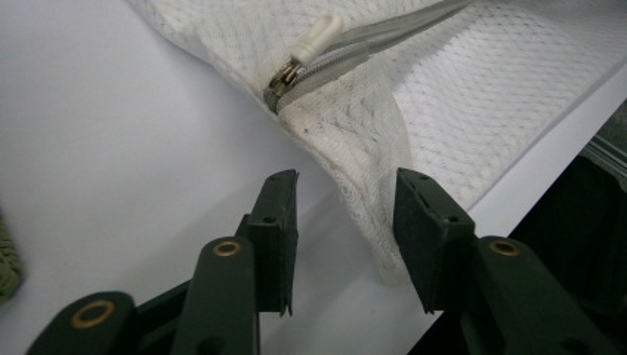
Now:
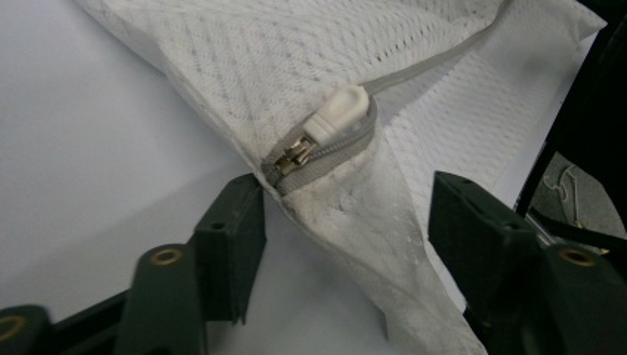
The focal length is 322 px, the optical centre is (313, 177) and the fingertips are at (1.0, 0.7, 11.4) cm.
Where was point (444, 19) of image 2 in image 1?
out of view
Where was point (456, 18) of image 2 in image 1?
out of view
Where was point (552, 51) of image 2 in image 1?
out of view
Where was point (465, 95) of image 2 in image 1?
[502, 49]
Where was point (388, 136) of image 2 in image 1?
[401, 96]
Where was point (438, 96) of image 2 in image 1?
[465, 51]
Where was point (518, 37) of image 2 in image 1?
out of view
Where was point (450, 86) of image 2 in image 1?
[481, 38]
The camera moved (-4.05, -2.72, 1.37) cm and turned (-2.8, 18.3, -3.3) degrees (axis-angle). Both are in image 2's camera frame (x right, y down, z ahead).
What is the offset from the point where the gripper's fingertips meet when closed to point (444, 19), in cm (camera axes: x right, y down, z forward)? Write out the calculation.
Match in image 1: out of view, so can't triangulate
Estimated depth ≈ 19.7 cm
Right of the camera ≈ 8.1 cm
Down from the camera ≈ -9.8 cm
Offset = (right, down, depth) - fingertips = (8.1, -9.8, 19.7) - (1.0, 0.7, 11.4) = (7.1, -10.5, 8.3) cm
Between the fingers? no
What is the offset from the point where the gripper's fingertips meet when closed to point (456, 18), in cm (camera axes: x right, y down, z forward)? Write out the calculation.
Match in image 1: out of view, so can't triangulate
Estimated depth ≈ 20.3 cm
Right of the camera ≈ 9.1 cm
Down from the camera ≈ -10.2 cm
Offset = (right, down, depth) - fingertips = (9.1, -10.2, 20.3) - (1.0, 0.7, 11.4) = (8.1, -10.9, 8.9) cm
Between the fingers? no
